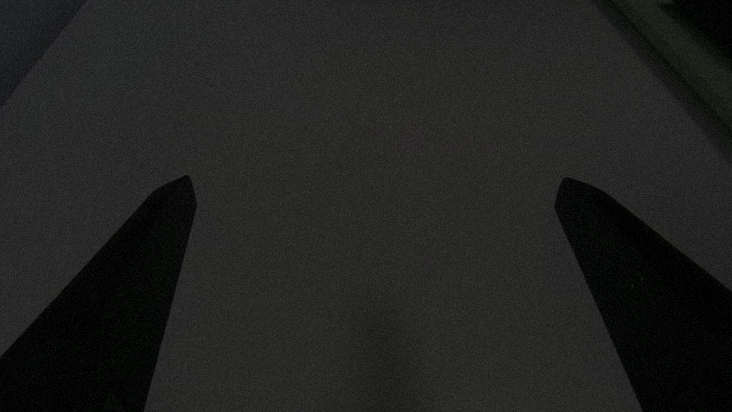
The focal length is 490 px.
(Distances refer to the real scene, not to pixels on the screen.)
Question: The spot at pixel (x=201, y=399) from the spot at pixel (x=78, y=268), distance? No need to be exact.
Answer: approx. 0.09 m

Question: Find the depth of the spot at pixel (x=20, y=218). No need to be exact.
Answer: approx. 0.24 m

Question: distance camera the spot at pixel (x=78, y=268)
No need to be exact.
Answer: approx. 0.22 m

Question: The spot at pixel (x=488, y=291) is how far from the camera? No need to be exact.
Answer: approx. 0.21 m

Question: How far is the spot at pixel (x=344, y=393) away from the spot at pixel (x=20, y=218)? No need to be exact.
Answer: approx. 0.19 m

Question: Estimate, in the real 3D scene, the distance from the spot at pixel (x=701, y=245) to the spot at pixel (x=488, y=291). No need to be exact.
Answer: approx. 0.10 m

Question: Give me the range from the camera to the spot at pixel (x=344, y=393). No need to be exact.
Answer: approx. 0.18 m

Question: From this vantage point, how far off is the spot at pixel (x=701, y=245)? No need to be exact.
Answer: approx. 0.23 m

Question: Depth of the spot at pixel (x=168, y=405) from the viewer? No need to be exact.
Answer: approx. 0.18 m

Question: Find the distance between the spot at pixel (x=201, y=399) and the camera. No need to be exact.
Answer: approx. 0.18 m

